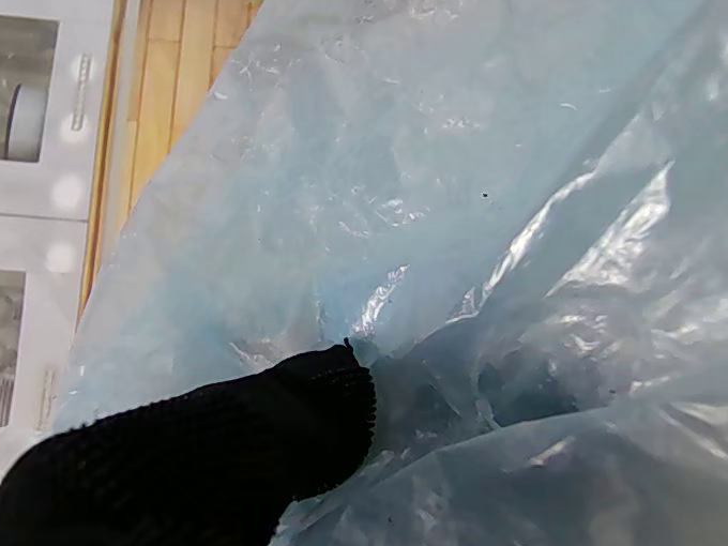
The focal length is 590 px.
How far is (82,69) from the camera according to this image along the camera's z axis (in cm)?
48.0

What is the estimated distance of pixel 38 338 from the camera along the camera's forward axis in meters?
0.42

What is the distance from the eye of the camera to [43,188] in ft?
1.48

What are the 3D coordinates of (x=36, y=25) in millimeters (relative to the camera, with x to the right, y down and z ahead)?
(-274, -207, 483)

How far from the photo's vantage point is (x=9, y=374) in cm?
41.6

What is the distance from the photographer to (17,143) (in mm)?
454

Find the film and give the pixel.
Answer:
(534, 285)

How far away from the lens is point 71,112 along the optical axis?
0.47 meters

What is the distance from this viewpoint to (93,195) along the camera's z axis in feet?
1.50

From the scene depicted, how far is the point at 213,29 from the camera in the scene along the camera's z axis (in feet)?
1.66
